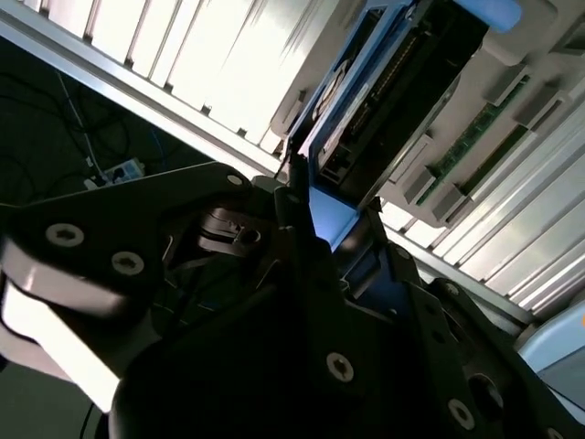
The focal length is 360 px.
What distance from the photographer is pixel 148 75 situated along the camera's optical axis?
32.9cm

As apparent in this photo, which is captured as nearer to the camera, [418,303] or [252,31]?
[418,303]

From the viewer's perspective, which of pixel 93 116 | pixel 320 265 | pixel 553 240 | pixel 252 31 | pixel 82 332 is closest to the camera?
pixel 82 332

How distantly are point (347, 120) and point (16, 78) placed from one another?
4.525 feet

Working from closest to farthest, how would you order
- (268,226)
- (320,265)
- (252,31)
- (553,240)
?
(320,265) < (268,226) < (252,31) < (553,240)

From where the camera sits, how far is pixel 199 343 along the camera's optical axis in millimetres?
66

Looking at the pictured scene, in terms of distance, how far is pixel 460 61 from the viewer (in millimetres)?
119

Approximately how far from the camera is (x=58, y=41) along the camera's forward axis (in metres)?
0.319

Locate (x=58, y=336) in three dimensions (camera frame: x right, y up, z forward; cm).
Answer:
(-4.2, -2.2, 6.5)

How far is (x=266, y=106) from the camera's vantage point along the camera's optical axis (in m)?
0.336

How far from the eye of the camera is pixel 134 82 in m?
0.332

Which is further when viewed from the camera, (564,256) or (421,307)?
(564,256)

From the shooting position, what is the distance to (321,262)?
90 millimetres

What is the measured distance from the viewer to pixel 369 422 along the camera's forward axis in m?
0.064

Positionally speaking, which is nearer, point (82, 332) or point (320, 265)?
point (82, 332)

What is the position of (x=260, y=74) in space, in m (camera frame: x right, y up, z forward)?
(-0.028, 0.128, 0.323)

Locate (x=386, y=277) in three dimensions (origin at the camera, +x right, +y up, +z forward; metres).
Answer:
(0.029, -0.018, 0.111)

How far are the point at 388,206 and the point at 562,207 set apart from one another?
0.576ft

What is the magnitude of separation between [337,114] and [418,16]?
0.044 metres

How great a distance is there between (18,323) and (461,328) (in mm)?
111

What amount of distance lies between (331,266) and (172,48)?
0.301m

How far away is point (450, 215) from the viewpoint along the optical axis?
1.144 ft

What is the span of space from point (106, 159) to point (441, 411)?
1.353 meters
